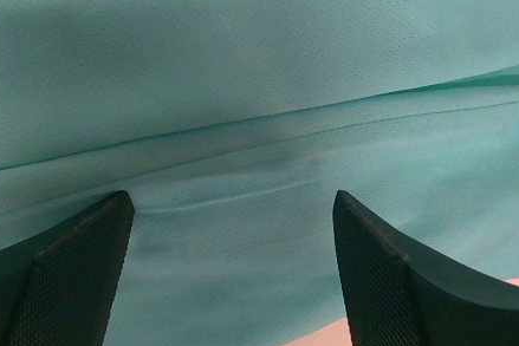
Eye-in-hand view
[request] What is the depth gap between the gripper fingertips and the pinched teal cloth at pixel [229, 41], along the approach direction only (m)? A rough figure will do. Leave out the unit.
[reply] 0.03
